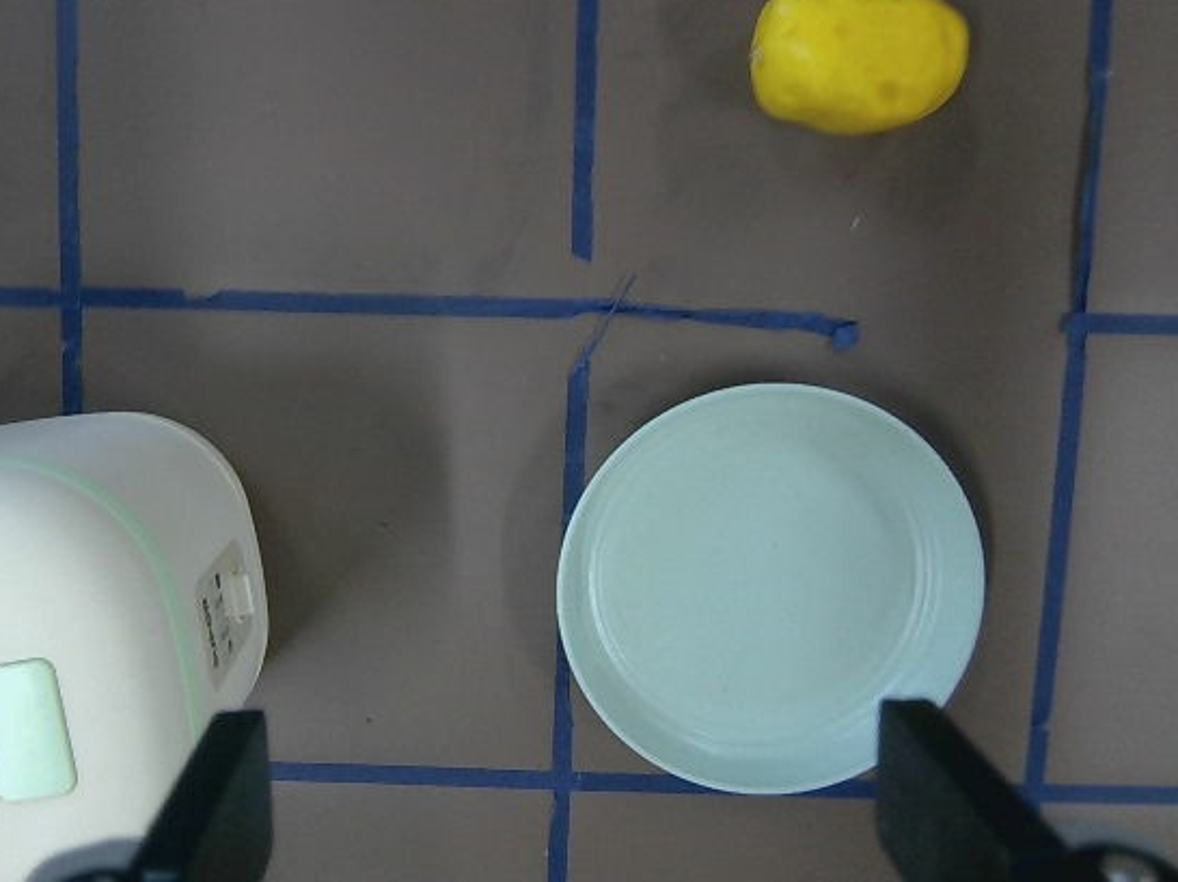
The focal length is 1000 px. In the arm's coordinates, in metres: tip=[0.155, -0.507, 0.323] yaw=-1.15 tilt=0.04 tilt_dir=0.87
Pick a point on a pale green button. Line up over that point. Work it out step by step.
Pale green button: pixel (16, 693)
Spot straight below the gripper: (532, 446)
Gap right in the image ≈ -0.165 m
Gap up in the image ≈ -0.049 m
Image right, in the arm's axes = (cos(yaw), sin(yaw)) = (cos(-1.15), sin(-1.15)) = (0.408, -0.913)
Image up, in the arm's axes = (-sin(yaw), cos(yaw)) = (0.913, 0.408)
Move = gap right * image right + gap up * image up = -0.165 * (0.408, -0.913) + (-0.049) * (0.913, 0.408) = (-0.112, 0.131) m
New position = tip + move = (0.155, -0.507) + (-0.112, 0.131) = (0.043, -0.376) m
Distance to move = sqrt((-0.112)^2 + 0.131^2) = 0.172 m
Lined up before moving (within 0.02 m)? 0.172 >= 0.02, so no
